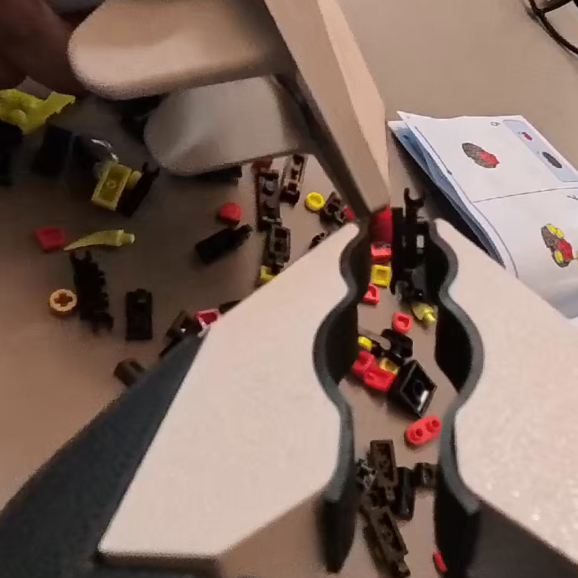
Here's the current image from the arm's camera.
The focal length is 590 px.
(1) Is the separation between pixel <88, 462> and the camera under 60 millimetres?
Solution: no
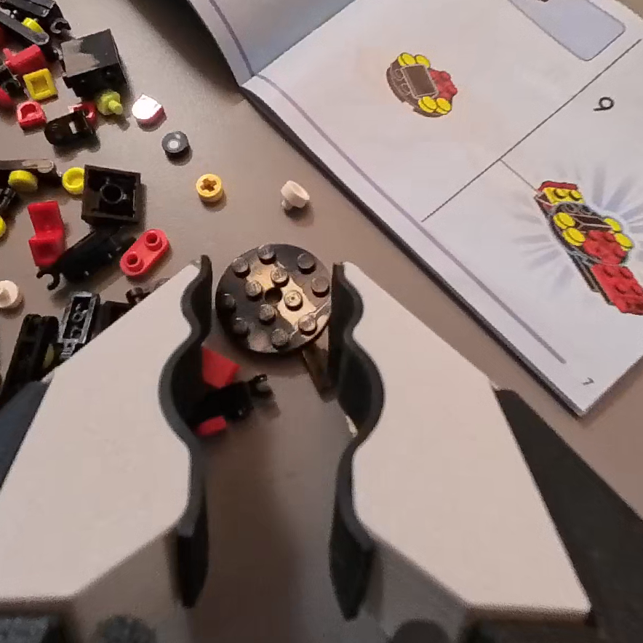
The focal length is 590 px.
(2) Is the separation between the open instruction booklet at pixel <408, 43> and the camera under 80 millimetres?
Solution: no
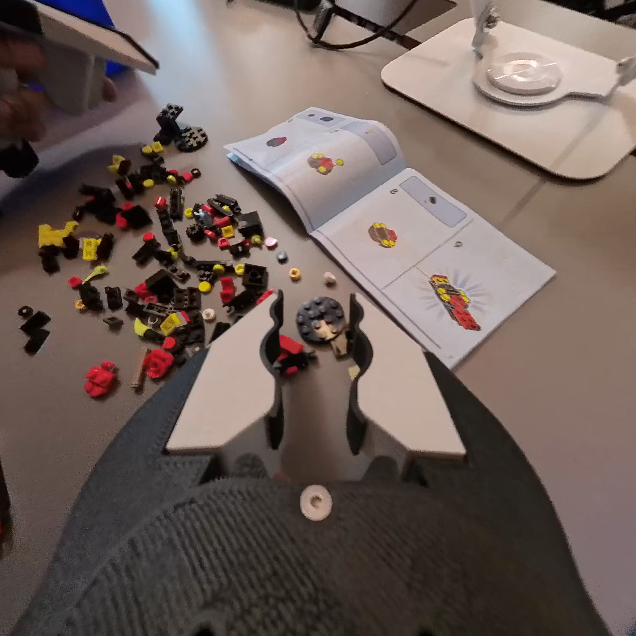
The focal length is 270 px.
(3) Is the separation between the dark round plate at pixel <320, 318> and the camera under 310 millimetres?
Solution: yes
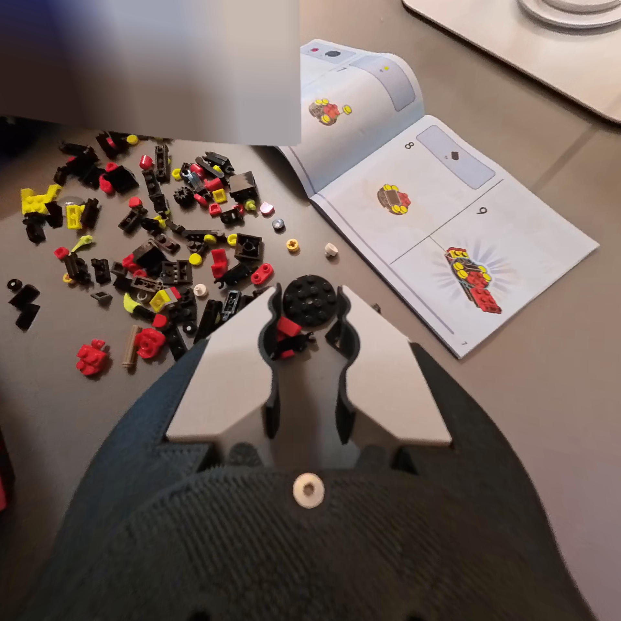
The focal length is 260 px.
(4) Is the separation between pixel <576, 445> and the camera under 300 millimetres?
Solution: yes
